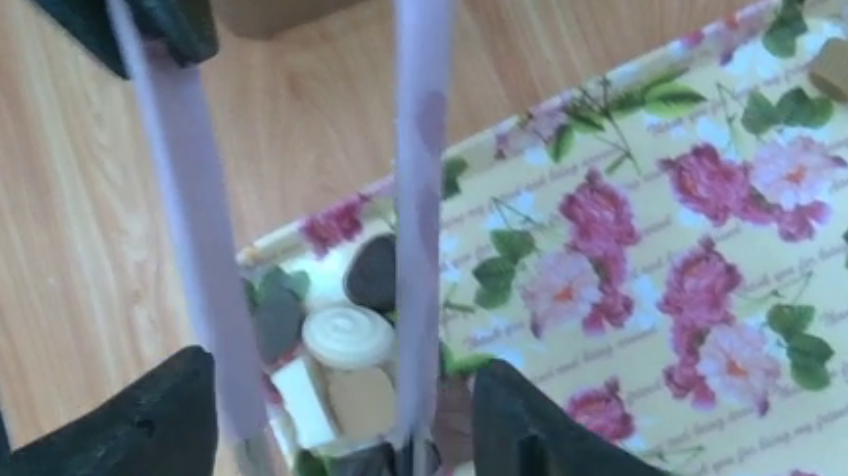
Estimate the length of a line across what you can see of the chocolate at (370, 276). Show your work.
Real size: about 2.8 cm
Opposite edges: (370, 241), (370, 308)
Size in pixels = 308 - 241 = 67 px
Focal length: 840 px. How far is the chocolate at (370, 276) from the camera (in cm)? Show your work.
Distance = focal length * real size / size in pixels = 840 * 2.8 / 67 = 35.1 cm
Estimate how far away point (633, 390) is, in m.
0.340
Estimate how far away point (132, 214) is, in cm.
38.1
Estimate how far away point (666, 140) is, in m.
0.353
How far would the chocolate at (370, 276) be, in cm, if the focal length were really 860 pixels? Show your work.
Distance = focal length * real size / size in pixels = 860 * 2.8 / 67 = 35.9 cm
